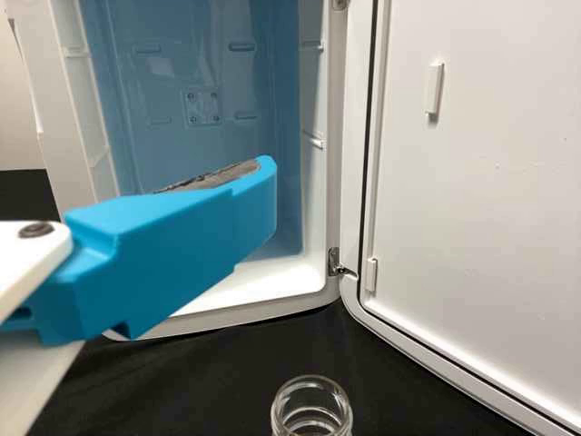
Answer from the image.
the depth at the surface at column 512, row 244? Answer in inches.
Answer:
roughly 10.7 in
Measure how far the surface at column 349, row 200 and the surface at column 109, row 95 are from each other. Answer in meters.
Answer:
roughly 0.328 m
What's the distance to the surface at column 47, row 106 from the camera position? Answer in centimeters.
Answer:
roughly 31.3 cm
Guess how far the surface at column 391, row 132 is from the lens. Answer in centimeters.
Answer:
roughly 32.8 cm
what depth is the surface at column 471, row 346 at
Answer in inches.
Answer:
roughly 12.6 in
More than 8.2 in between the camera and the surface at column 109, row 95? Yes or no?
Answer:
yes
